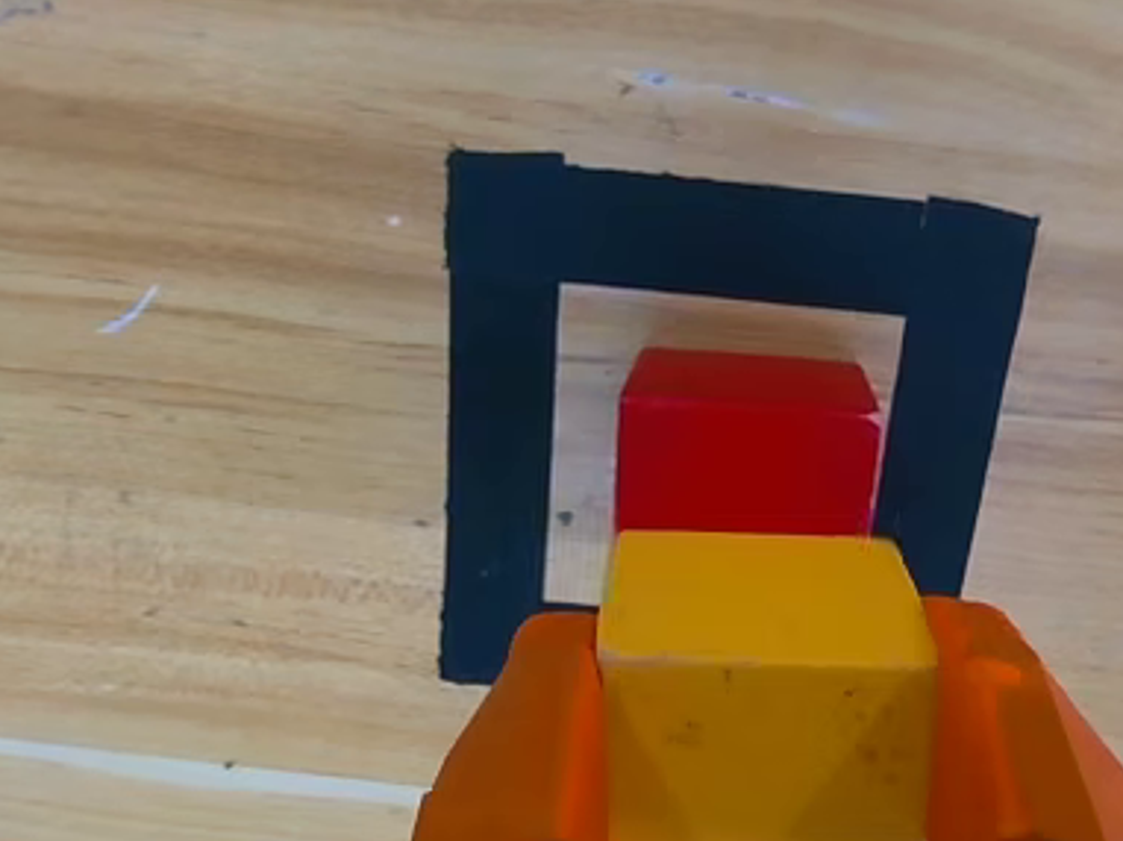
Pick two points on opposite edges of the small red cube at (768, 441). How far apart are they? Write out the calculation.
Real size: about 3.9 cm
Endpoints: (620, 439), (881, 444)
Size in pixels = sqrt((881 - 620)^2 + (444 - 439)^2) = 261 px
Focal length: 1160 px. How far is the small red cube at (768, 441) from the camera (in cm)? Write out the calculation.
Depth = focal length * real size / size in pixels = 1160 * 3.9 / 261 = 17.3 cm
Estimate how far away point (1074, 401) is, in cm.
21.1
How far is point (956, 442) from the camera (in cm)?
21.5
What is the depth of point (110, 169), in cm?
20.1
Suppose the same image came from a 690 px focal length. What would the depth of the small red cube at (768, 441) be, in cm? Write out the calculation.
Depth = focal length * real size / size in pixels = 690 * 3.9 / 261 = 10.3 cm
